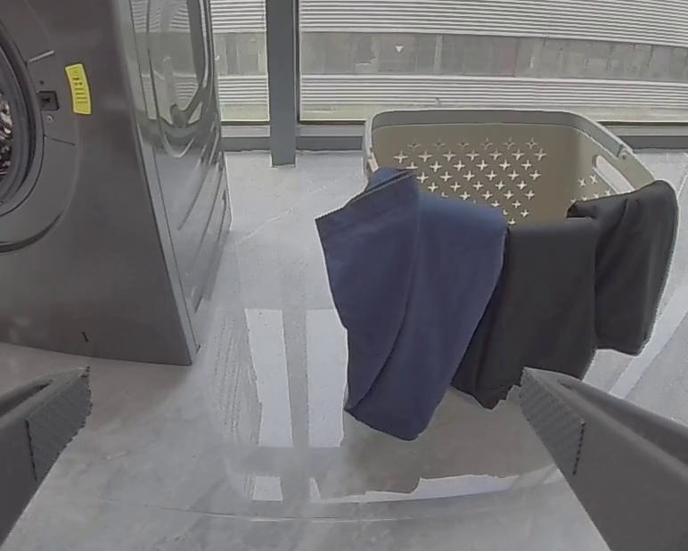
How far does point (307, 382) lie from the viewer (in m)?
0.742

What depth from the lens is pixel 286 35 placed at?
946 mm

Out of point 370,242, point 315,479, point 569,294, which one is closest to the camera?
point 370,242

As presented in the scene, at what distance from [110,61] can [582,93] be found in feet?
4.514

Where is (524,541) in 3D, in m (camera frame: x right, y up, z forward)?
(0.234, -0.355, 0.578)

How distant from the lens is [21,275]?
0.581m

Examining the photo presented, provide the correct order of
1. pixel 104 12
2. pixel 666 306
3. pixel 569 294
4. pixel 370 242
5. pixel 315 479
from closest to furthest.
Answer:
pixel 104 12, pixel 370 242, pixel 569 294, pixel 315 479, pixel 666 306

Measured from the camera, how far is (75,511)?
55.7cm

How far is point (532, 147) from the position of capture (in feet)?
2.369

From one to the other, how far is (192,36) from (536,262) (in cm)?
54.7

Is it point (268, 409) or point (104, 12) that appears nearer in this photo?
point (104, 12)

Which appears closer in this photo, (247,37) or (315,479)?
(315,479)

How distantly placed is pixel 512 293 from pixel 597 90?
3.626ft

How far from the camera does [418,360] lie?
1.860 ft

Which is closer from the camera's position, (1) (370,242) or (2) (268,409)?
(1) (370,242)

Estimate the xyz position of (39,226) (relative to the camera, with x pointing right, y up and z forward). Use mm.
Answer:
(-389, 45, 523)

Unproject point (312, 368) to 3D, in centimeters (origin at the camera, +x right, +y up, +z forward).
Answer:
(-4.9, -15.1, 76.2)

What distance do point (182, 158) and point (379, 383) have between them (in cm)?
38.9

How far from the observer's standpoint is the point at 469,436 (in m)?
0.686

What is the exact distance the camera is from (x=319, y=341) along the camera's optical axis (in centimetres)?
80.1

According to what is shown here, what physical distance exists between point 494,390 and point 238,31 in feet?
3.269

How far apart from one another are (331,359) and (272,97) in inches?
25.46

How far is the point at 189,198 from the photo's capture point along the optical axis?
64.1 centimetres
